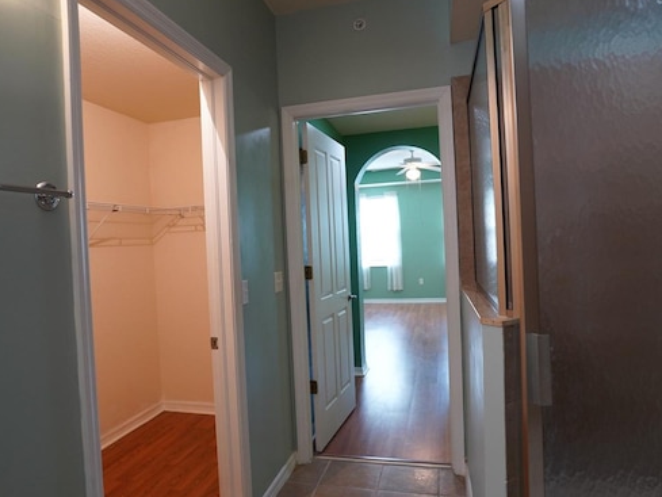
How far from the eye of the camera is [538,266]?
1.00 m

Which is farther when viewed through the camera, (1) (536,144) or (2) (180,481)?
(2) (180,481)

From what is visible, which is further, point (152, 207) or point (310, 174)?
point (152, 207)

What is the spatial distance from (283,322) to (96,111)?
2108 millimetres

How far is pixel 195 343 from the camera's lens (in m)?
3.35

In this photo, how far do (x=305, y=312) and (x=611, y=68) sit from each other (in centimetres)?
192

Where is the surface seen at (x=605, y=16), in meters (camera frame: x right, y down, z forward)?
(0.67, -0.57, 1.01)

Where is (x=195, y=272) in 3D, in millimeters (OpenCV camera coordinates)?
(-1159, 210, 3337)

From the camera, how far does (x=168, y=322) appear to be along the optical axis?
3409 millimetres

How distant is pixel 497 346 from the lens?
1042mm

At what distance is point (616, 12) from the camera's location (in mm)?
1006

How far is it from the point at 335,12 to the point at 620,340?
2264 millimetres

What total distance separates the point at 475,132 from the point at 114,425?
313 centimetres

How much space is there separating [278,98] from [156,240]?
1.76m

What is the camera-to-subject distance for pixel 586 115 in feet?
3.29

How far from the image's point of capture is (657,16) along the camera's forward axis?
3.27 feet

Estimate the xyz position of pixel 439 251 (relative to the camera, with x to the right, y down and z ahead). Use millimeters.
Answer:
(2334, 65, 8671)

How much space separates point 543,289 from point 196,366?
303 cm

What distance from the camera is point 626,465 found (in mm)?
1000

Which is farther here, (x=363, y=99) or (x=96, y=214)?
(x=96, y=214)

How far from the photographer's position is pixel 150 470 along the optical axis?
8.00ft

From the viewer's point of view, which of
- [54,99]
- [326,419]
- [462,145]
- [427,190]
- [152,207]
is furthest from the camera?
[427,190]

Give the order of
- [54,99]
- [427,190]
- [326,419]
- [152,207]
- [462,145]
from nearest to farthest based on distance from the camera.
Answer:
[54,99] → [462,145] → [326,419] → [152,207] → [427,190]
